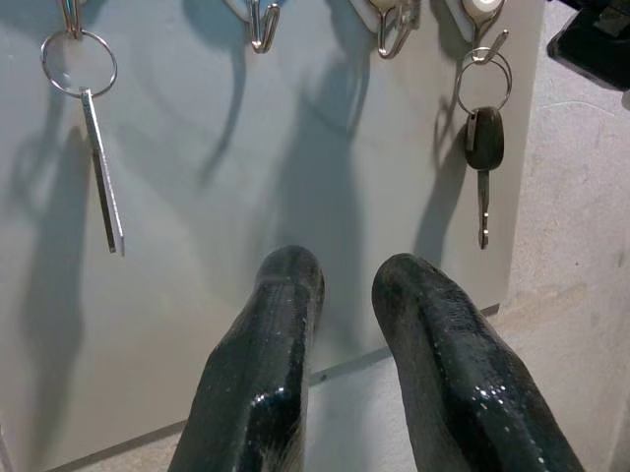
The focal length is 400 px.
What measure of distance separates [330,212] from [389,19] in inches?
3.58

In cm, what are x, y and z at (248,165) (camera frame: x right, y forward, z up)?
(-3.1, 16.5, 2.9)

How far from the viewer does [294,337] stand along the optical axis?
64mm

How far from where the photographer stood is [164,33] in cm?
13.8

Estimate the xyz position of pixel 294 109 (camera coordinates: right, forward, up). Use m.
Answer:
(-0.012, 0.169, 0.053)

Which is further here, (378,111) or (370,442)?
(370,442)

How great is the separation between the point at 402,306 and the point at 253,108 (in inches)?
4.39

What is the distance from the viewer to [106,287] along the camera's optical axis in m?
0.150

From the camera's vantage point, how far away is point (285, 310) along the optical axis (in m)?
0.069

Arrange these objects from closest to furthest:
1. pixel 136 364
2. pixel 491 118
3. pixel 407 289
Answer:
pixel 407 289 → pixel 136 364 → pixel 491 118

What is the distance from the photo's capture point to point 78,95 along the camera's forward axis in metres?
0.131

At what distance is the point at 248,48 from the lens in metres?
0.153

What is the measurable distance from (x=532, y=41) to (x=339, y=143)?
0.449ft

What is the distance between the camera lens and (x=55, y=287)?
5.57 inches

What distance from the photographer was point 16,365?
0.468ft

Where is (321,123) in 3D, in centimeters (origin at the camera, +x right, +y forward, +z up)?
(-0.1, 17.7, 5.0)

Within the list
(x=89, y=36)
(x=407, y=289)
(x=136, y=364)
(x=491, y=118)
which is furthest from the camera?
(x=491, y=118)

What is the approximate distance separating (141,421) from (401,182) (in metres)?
0.165

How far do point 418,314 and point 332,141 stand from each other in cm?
12.3

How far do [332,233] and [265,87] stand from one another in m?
0.074

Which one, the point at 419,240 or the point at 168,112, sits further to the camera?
the point at 419,240

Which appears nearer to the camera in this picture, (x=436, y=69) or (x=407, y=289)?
(x=407, y=289)

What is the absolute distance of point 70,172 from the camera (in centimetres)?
13.5
